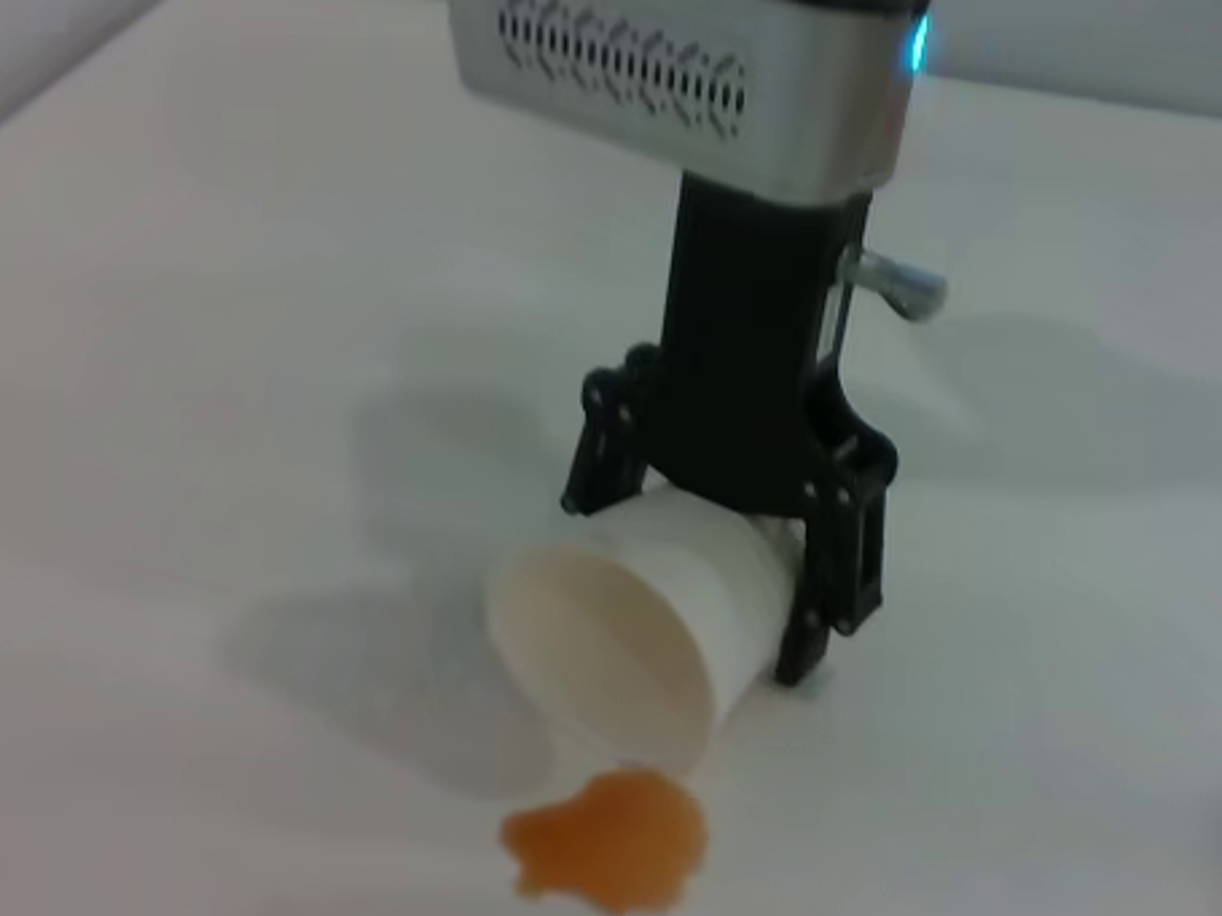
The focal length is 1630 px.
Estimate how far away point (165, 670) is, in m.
0.457
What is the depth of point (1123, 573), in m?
0.548
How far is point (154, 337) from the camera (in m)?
0.592
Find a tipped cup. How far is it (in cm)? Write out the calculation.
Location: (624, 635)
Edges: (555, 722), (714, 506)
Span in pixels = √((714 − 555)² + (722 − 506)²) = 268 px
True span ≈ 7.4 cm
Depth = focal length × true span / span in pixels = 1630 × 7.4 / 268 = 45.0 cm
